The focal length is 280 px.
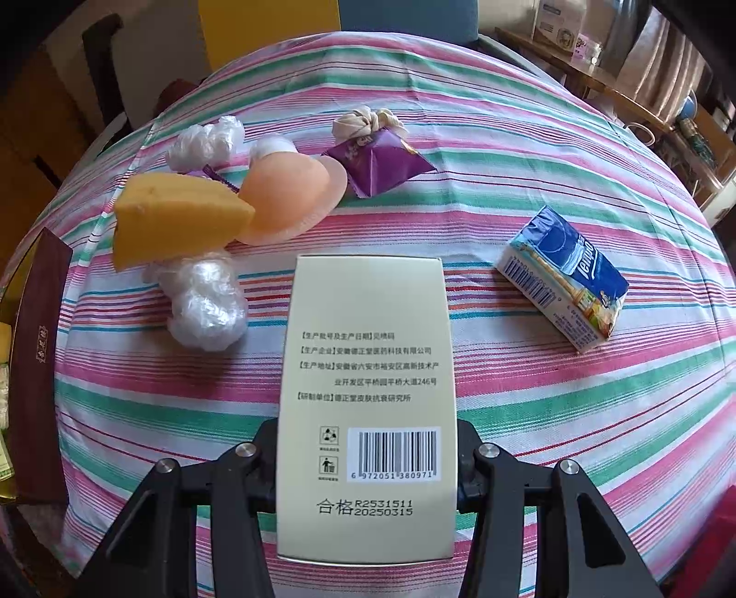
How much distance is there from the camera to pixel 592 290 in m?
0.11

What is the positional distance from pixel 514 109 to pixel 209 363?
370mm

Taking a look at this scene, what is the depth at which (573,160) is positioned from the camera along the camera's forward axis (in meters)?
0.19

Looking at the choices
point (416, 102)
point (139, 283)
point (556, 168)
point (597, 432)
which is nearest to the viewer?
point (597, 432)

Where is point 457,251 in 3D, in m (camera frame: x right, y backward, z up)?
(0.052, -0.152, 0.040)

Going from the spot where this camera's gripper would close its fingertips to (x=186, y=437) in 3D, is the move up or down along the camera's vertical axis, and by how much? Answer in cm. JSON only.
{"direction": "down", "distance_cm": 2.4}

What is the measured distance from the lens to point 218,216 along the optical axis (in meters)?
0.11

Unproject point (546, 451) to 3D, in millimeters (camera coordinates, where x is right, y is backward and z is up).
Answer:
(89, -108, -65)

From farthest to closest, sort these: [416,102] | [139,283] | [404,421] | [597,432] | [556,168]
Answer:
[416,102]
[556,168]
[139,283]
[597,432]
[404,421]

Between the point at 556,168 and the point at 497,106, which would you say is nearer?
the point at 556,168

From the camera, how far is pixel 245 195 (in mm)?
131

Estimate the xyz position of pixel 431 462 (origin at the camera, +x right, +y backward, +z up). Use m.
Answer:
(0.018, -0.071, -0.040)

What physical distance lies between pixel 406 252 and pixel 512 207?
8.8 centimetres

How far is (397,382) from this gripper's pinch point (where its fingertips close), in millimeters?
52

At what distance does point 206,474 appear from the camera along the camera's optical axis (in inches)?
2.71

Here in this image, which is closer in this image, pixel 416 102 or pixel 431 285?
pixel 431 285

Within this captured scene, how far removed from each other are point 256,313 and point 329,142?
0.501 ft

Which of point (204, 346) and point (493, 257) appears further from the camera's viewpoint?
point (493, 257)

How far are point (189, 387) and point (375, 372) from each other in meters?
0.11

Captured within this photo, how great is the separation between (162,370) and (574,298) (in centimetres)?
22.6

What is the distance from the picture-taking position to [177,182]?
0.342 ft

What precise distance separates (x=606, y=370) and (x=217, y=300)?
21.4 cm

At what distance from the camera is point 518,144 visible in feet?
0.63

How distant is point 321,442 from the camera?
7.4 cm

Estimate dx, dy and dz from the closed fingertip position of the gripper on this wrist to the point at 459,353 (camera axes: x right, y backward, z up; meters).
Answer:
(0.044, -0.001, 0.021)

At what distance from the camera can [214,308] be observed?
0.383 ft

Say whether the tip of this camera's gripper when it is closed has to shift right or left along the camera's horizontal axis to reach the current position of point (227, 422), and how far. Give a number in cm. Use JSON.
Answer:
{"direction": "left", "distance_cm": 6.9}
